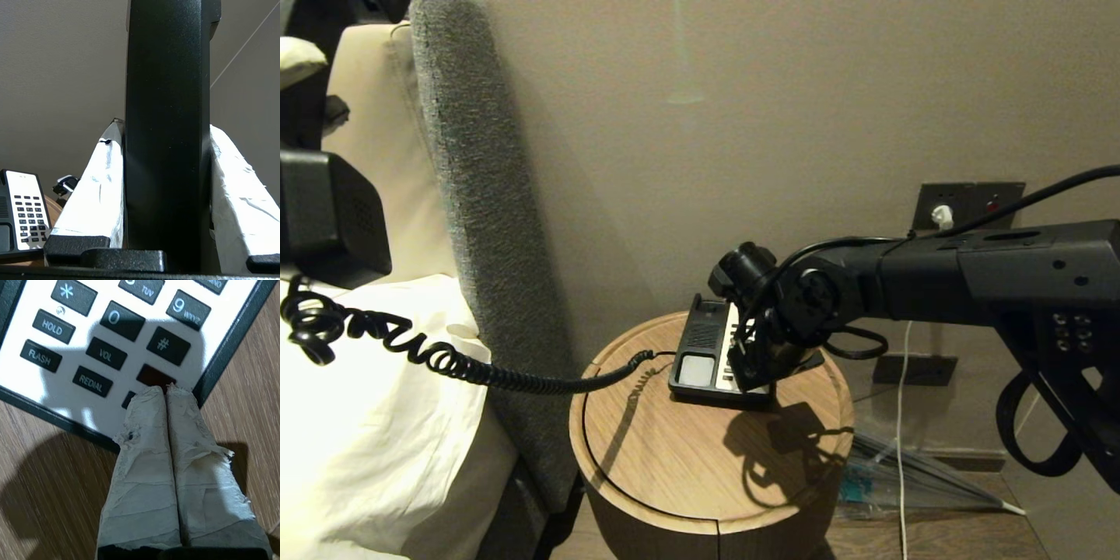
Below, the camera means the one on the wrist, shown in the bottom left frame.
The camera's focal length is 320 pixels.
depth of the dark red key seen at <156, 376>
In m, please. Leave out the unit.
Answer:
0.123
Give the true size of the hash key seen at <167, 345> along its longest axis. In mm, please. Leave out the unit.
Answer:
14
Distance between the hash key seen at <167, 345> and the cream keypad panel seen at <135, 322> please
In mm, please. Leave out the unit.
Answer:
15
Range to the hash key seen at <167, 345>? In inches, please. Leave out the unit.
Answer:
4.7
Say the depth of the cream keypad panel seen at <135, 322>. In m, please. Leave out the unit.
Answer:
0.117
